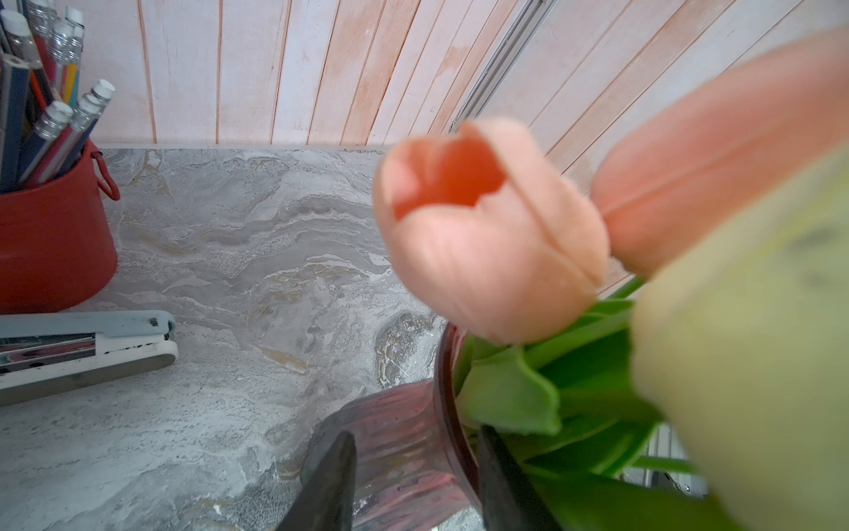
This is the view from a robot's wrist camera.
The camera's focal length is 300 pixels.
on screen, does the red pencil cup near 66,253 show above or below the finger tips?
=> Above.
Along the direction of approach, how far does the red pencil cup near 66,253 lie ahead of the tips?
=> 12.3 cm.
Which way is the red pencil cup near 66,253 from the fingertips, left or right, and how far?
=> 23.8 cm to the left.
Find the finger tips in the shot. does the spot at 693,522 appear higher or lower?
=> Lower.
